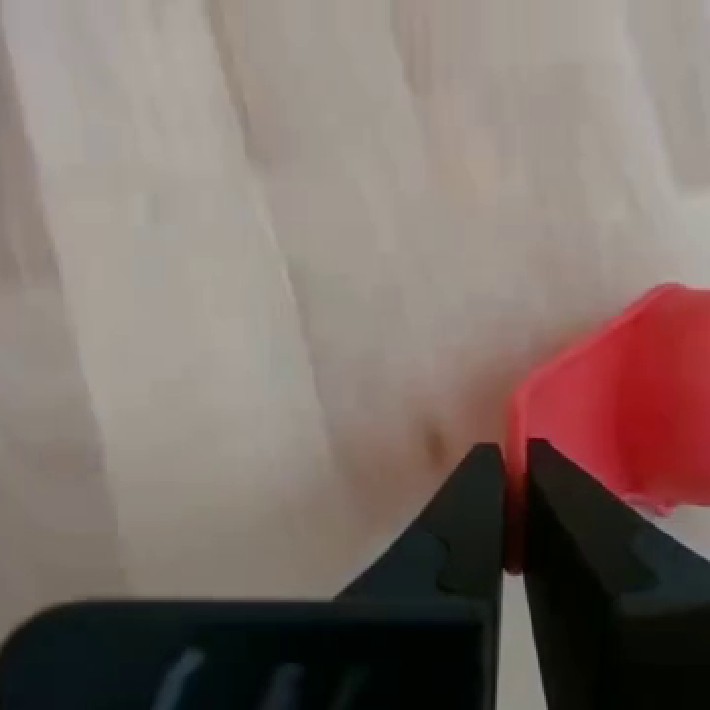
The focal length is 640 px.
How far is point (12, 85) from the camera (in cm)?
13.3
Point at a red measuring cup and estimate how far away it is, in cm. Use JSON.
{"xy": [683, 403], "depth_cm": 14.1}
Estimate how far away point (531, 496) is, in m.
0.09
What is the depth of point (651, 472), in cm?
14.8
